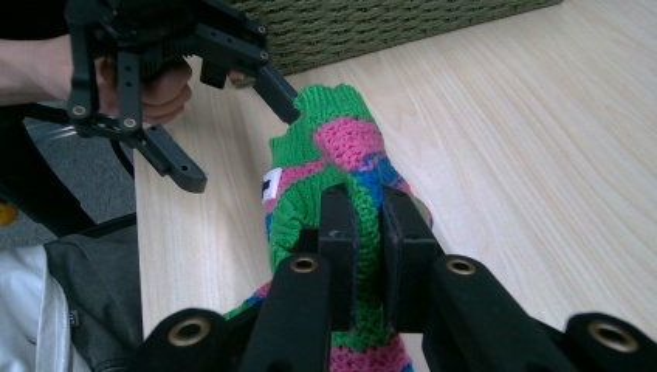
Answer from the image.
Input: Measure how far the spot at x=481, y=55 and the garment at x=341, y=146 are from each other.
(1) 6 inches
(2) 2 inches
(3) 12 inches
(4) 3 inches
Output: 3
Input: Measure how far the spot at x=389, y=293 and the spot at x=110, y=149 are from each other.
(1) 28 inches
(2) 52 inches
Output: 2
Input: Measure how far the spot at x=423, y=282 and the spot at x=467, y=56 are from each other.
(1) 18 inches
(2) 13 inches
Output: 2
Input: Measure how far the spot at x=381, y=72 and the spot at x=37, y=326 are from each other.
(1) 5 inches
(2) 2 inches
(3) 8 inches
(4) 16 inches
Output: 4
Input: For this image, is the camera closer to the spot at x=381, y=72 or not, when compared with the garment at x=341, y=146?
(1) No
(2) Yes
Output: 1
Input: Give the depth of the spot at x=467, y=56 relative to the camera.
(1) 13 inches
(2) 9 inches
Output: 1
Input: Say the depth of the spot at x=389, y=293.
(1) 5 inches
(2) 3 inches
Output: 2
